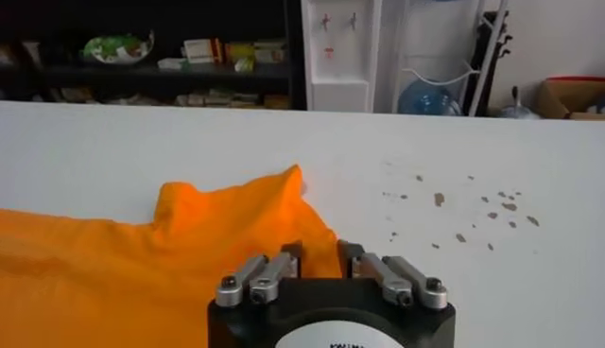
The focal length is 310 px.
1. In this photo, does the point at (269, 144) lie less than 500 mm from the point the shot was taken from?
yep
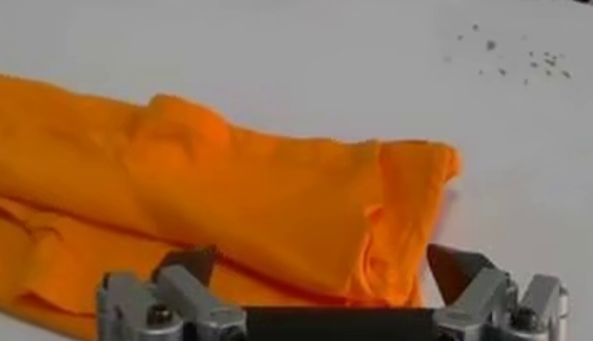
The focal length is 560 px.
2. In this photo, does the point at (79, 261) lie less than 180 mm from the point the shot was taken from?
nope
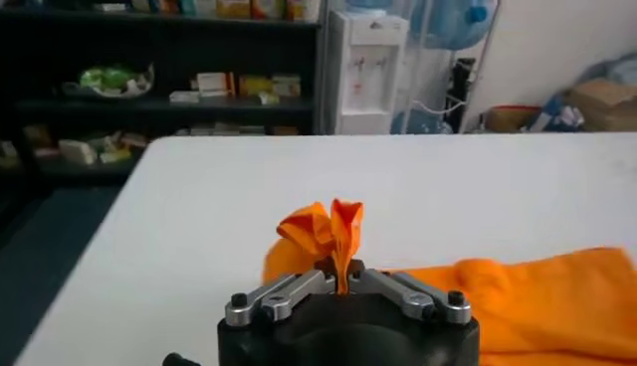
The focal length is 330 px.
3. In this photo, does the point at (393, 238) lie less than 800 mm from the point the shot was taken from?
yep
